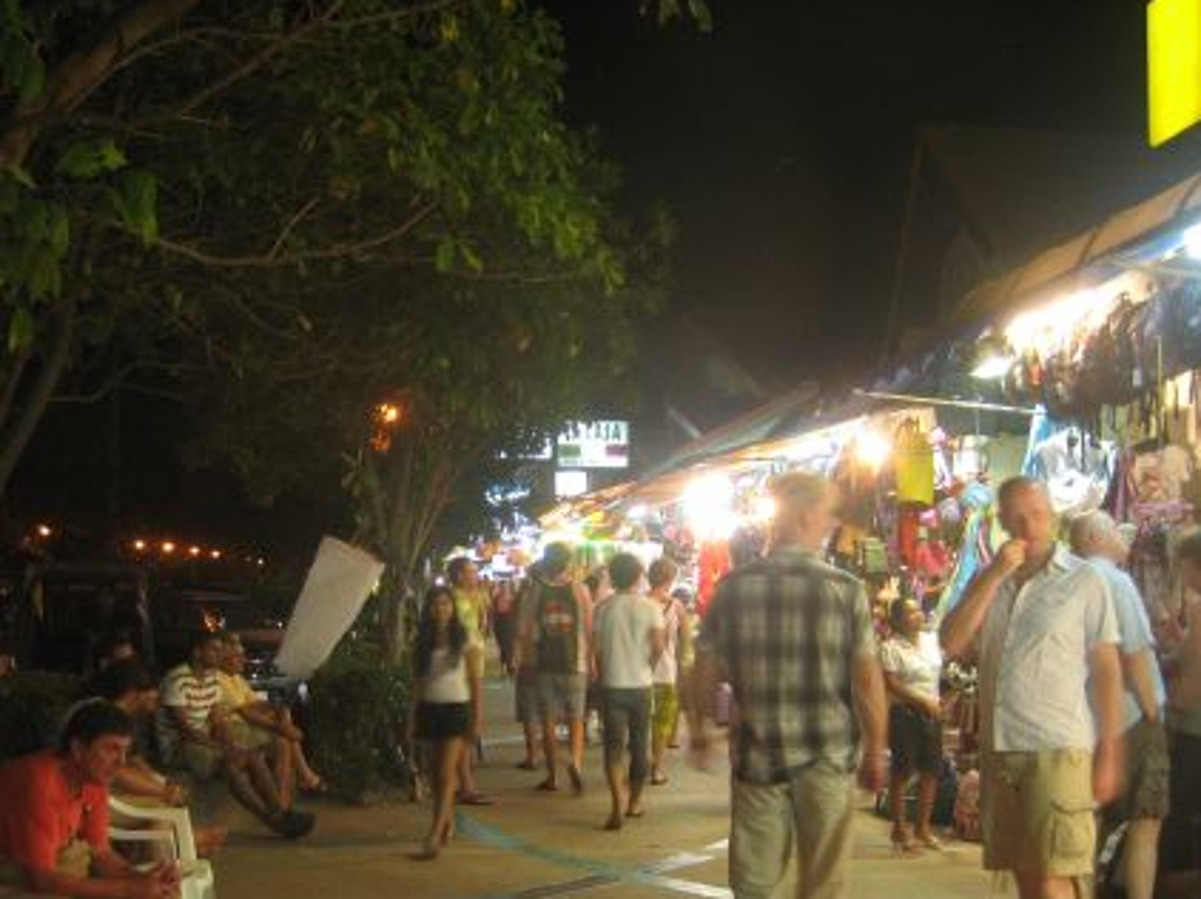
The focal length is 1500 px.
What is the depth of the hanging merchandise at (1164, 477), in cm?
759.0
